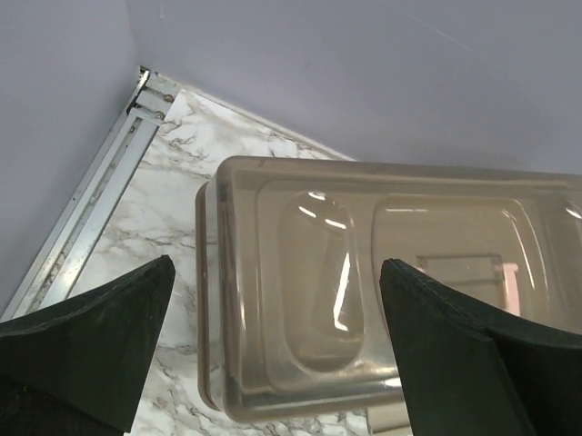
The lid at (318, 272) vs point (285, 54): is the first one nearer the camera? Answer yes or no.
yes
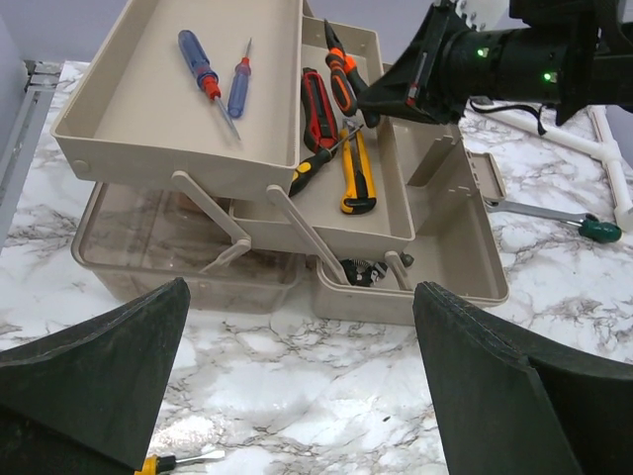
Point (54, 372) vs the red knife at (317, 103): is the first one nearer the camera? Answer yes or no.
yes
